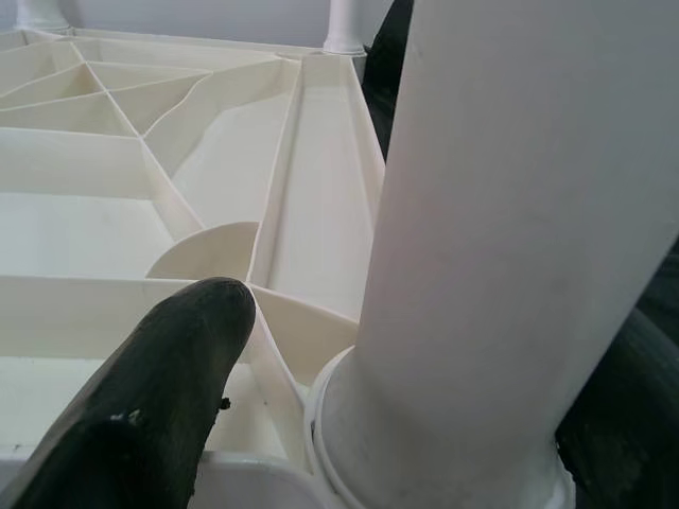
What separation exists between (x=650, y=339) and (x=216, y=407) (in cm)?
7.0

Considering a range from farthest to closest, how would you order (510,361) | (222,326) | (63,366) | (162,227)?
(162,227)
(63,366)
(222,326)
(510,361)

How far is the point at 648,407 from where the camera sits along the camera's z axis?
0.058 metres

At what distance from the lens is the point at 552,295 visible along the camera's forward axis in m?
0.053

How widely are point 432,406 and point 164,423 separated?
38 millimetres

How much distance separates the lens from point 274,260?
0.559 ft

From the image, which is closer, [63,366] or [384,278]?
[384,278]

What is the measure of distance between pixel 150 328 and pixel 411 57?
0.182ft

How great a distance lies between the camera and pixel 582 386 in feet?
0.216

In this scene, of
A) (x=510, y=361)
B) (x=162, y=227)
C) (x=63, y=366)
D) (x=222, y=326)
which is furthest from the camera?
(x=162, y=227)

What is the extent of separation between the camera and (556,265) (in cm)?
5.2

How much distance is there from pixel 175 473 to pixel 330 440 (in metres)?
0.027

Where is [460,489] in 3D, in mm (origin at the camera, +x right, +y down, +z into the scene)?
(19, 37, 66)

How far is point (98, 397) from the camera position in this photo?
57mm

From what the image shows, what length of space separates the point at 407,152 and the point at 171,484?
0.186 feet

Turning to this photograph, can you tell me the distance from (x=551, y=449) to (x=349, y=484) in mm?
34

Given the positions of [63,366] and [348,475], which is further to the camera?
[63,366]

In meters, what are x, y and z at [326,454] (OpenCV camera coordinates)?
(-0.002, 0.037, 0.077)

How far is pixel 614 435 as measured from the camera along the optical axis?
62mm

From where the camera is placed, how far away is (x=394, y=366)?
6.3 cm

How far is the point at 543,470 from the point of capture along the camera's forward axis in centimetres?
7.0

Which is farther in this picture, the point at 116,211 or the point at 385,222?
the point at 116,211

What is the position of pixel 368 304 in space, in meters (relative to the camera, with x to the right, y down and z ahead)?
(0.005, 0.009, 0.067)
